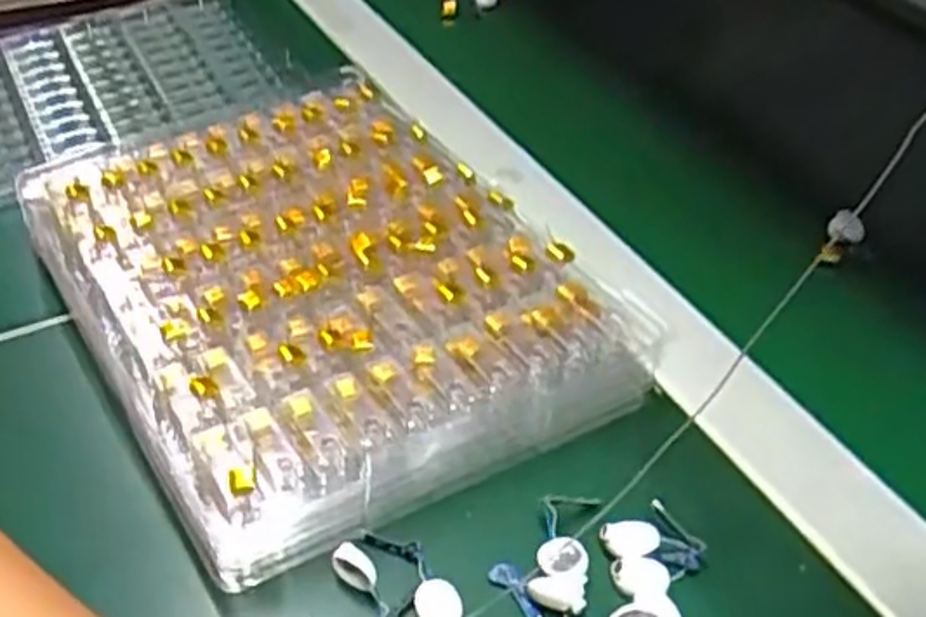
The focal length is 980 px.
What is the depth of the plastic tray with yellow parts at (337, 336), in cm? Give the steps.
Opposite edges: (185, 531), (646, 319)
Real size ≈ 22.9 cm
Apparent size = √((646 − 185)² + (531 − 319)²) = 507 px
Depth = focal length × real size / apparent size = 980 × 22.9 / 507 = 44.3 cm
